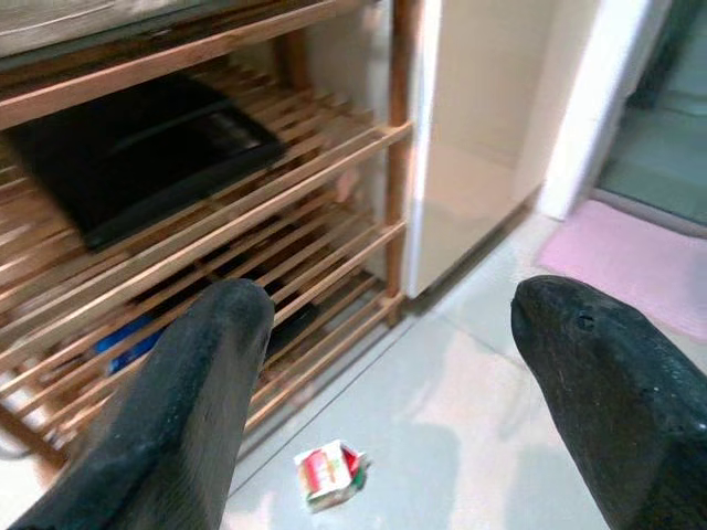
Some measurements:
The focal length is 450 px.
I want to know how far pixel x=565, y=310 is from the camera. In centimeters, please.
8.0 cm

Could you estimate how far the carton at x=329, y=474 is from the camera? In centimeters, please.
68.3 cm

If I drew a straight line from the carton at x=329, y=474 to pixel x=199, y=54, how long would it be? In centimeters, please.
60.2 cm

Tell me which of pixel x=251, y=305 and pixel x=88, y=75 is more distant from the lens.
pixel x=88, y=75

Next: pixel x=243, y=178 or pixel x=275, y=475, which is closer to the camera?
pixel x=243, y=178

Which lies at a shorter distance from the camera: pixel x=199, y=54 or pixel x=409, y=151?
pixel x=199, y=54

